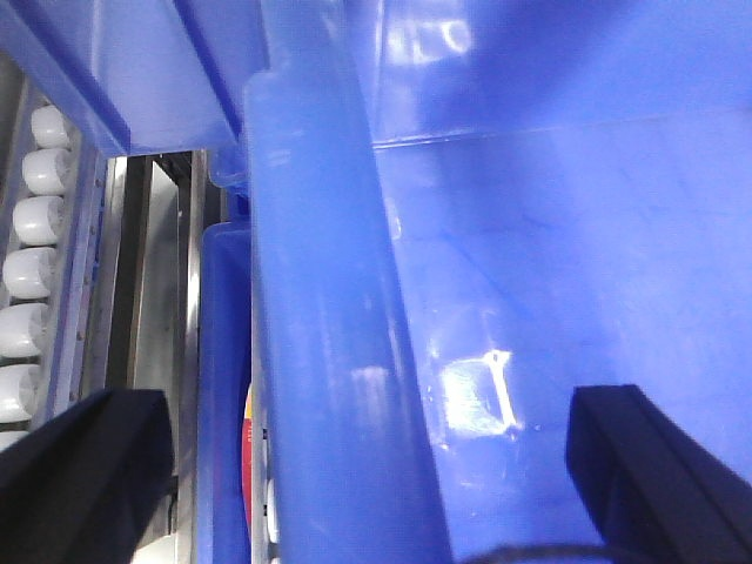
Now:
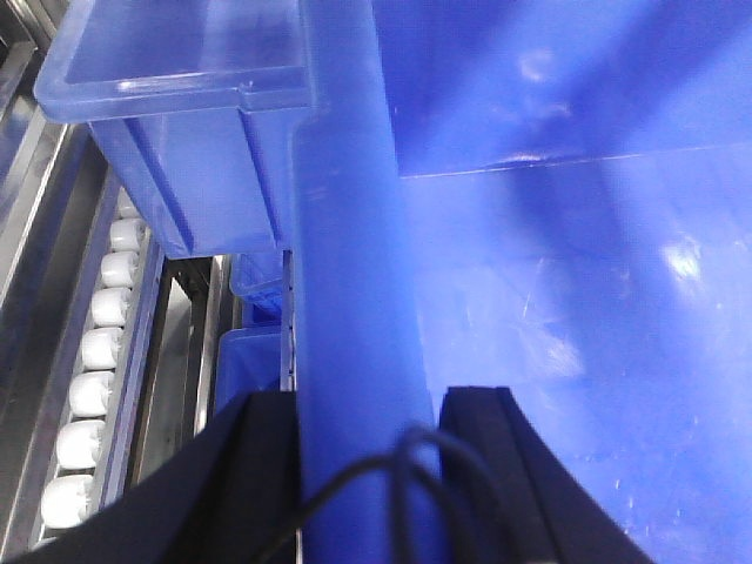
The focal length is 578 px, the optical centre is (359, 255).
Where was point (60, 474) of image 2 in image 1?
out of view
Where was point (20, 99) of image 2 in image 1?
out of view
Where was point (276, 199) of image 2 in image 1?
[228, 82]
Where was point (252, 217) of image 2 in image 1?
[200, 107]
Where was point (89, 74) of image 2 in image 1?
out of view
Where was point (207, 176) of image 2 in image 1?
[128, 52]
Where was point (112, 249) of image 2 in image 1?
[40, 145]
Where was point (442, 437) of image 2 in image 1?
on the gripper
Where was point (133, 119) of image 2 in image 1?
out of view
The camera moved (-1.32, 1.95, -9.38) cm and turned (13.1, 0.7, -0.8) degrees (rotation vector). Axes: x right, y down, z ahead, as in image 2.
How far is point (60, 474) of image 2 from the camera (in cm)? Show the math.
Same point in image 1: out of view, so can't triangulate
Depth ≈ 38.7 cm
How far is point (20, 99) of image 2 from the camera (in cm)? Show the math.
Same point in image 1: out of view, so can't triangulate
Depth ≈ 61.6 cm
